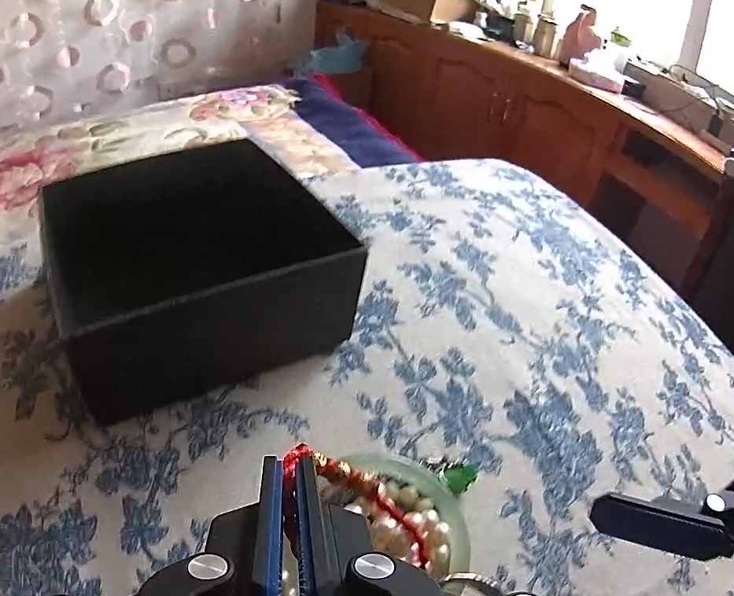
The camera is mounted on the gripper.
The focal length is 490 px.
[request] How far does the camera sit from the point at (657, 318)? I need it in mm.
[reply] 312 millimeters.
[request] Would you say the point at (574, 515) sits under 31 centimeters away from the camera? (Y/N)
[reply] Y
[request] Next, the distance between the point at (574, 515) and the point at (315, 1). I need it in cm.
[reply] That's roughly 232.9 centimeters.
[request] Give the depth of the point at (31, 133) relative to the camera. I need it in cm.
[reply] 102.5 centimeters from the camera.
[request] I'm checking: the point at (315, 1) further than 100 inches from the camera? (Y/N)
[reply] N
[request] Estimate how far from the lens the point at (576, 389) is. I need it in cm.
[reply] Its depth is about 24.3 centimeters.
